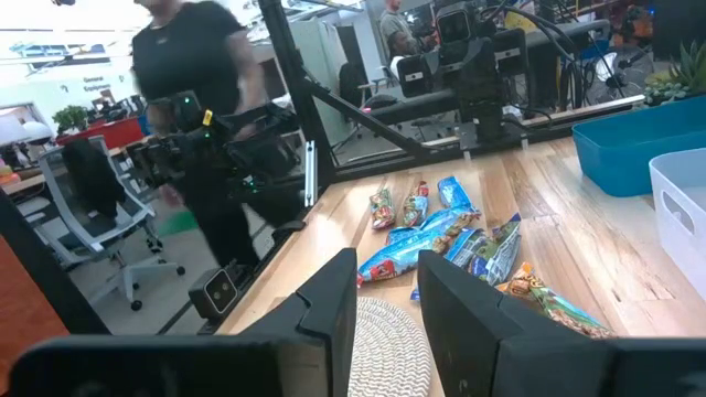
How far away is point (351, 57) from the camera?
4436 mm

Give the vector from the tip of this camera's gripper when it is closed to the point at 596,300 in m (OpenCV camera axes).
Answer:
(0.197, 0.067, 0.195)

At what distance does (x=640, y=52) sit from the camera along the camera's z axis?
11.125 ft

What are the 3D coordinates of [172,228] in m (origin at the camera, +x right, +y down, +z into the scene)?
(-1.897, 0.292, 3.718)

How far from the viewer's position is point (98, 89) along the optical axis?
13.699 ft

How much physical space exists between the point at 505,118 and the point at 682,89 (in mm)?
258

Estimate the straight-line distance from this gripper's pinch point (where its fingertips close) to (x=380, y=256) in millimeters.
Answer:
320

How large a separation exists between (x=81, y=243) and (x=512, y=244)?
261.2 cm

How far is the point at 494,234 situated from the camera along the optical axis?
0.42 metres

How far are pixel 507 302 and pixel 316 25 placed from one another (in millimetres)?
4715

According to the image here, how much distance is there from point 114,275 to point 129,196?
0.72 meters

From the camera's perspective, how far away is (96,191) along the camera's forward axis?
235.1 centimetres

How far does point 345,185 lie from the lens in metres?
0.79

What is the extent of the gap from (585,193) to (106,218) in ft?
8.98

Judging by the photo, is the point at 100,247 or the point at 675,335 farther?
the point at 100,247

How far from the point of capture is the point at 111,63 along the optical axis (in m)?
4.20

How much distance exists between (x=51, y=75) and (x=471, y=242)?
520.4 centimetres

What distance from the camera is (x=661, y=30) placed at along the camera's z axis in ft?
11.01

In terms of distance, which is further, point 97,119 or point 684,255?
point 97,119

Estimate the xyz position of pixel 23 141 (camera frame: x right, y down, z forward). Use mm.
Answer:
(-2908, -519, 3117)

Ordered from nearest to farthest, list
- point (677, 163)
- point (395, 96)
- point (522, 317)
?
point (522, 317) → point (677, 163) → point (395, 96)

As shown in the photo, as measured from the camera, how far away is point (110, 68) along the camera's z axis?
420.5 cm

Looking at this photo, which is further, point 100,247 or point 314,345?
point 100,247

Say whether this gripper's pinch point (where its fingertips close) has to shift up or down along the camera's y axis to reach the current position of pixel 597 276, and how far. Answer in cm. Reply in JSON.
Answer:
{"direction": "down", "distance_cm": 5.1}

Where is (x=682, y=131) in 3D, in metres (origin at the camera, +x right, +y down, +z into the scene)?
(0.446, -0.094, 0.483)

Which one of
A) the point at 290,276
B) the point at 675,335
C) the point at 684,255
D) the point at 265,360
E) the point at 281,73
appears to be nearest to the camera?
the point at 265,360

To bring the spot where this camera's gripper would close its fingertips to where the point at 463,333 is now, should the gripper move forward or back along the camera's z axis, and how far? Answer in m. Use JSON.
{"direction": "back", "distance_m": 0.037}
